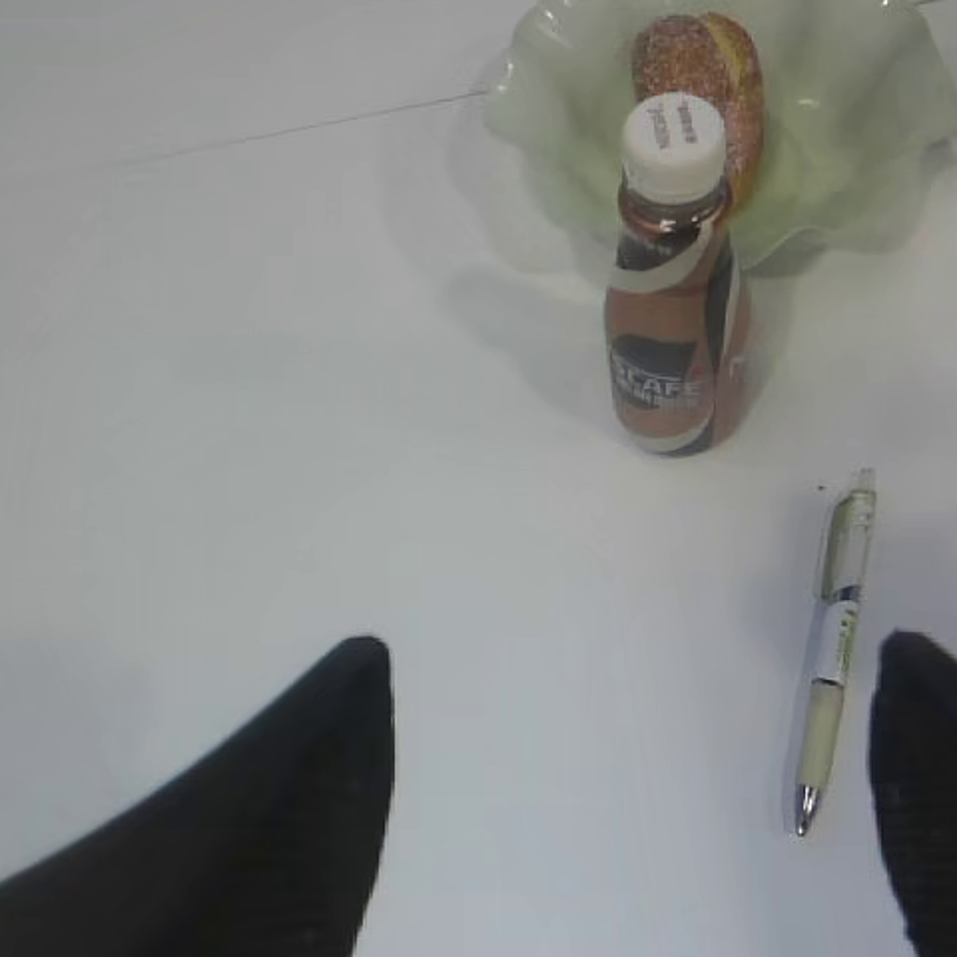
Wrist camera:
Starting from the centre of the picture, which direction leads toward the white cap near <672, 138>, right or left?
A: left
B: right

B

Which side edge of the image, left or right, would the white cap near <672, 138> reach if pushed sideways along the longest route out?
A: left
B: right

A

